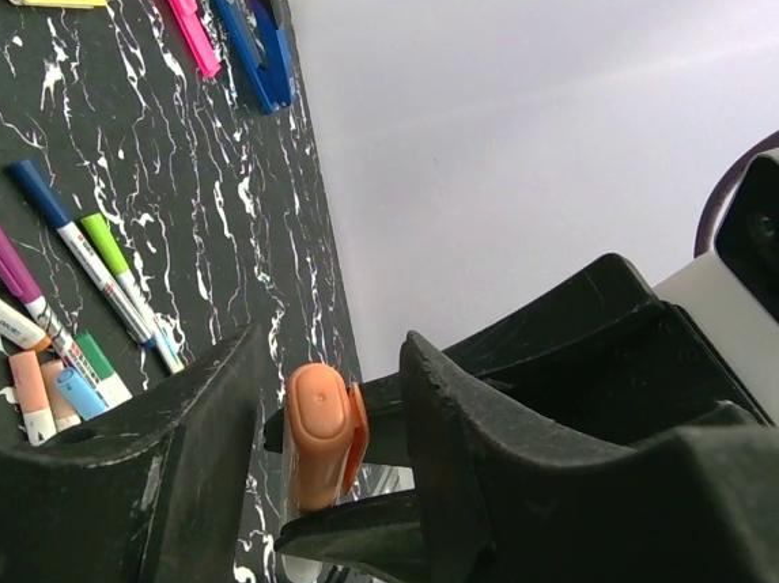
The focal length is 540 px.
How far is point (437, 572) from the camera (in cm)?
9.6
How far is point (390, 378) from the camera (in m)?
0.162
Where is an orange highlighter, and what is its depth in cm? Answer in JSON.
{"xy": [324, 415], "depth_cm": 11.6}
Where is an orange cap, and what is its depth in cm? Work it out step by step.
Pixel: (25, 363)
Endpoints: (20, 352), (35, 411)
Size in the image = √((35 − 20)² + (411 − 352)²) = 61 px
Physical size ≈ 3.1 cm
Depth = focal length × physical size / size in the image = 540 × 3.1 / 61 = 27.4 cm
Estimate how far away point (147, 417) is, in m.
0.084
